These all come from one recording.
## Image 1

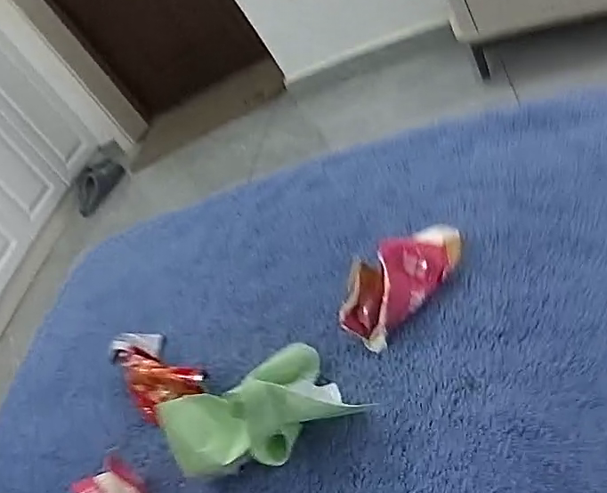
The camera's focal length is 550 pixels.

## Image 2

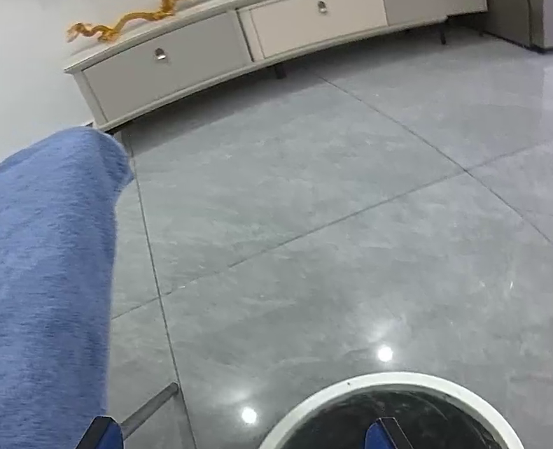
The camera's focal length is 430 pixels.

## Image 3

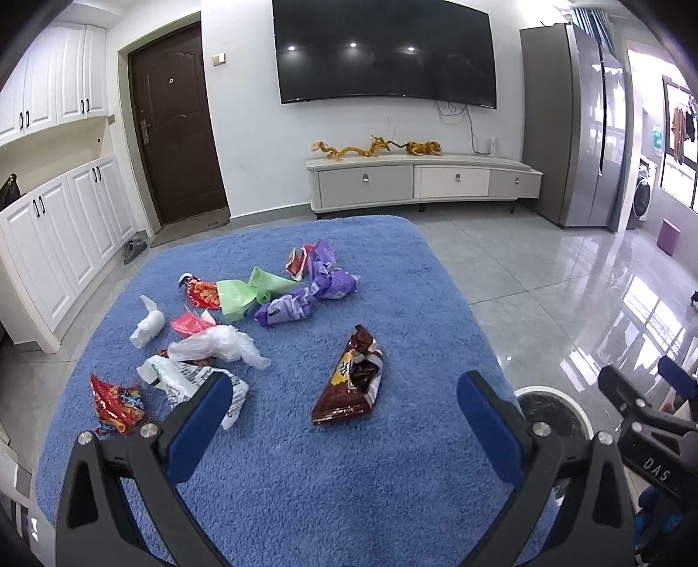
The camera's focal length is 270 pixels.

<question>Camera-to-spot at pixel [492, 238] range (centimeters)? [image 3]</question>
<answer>142.5 cm</answer>
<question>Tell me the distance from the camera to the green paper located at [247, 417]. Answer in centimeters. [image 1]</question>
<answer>22.4 cm</answer>
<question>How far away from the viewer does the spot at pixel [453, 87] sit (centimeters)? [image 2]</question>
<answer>139.6 cm</answer>
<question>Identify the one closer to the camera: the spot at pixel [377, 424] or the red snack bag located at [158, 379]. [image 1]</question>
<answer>the spot at pixel [377, 424]</answer>
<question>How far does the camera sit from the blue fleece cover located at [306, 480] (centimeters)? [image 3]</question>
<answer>16.3 cm</answer>
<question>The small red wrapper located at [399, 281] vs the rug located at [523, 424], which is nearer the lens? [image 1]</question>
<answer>the rug</answer>
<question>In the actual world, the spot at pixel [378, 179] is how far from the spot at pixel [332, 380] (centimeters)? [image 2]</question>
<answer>55.6 cm</answer>
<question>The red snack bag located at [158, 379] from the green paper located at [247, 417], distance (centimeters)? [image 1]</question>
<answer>10.4 cm</answer>
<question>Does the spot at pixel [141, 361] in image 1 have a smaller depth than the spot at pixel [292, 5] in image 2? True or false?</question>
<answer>true</answer>
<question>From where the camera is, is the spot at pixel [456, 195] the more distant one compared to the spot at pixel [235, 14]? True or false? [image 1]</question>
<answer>false</answer>
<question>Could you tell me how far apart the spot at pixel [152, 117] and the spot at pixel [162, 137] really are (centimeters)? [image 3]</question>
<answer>25.5 cm</answer>
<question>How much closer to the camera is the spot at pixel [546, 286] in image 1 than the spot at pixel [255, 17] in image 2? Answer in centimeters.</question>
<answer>123.3 cm</answer>
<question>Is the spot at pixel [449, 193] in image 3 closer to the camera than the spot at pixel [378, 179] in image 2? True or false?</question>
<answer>false</answer>
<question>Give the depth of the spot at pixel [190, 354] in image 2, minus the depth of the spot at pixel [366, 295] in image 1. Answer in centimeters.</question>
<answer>49.2 cm</answer>
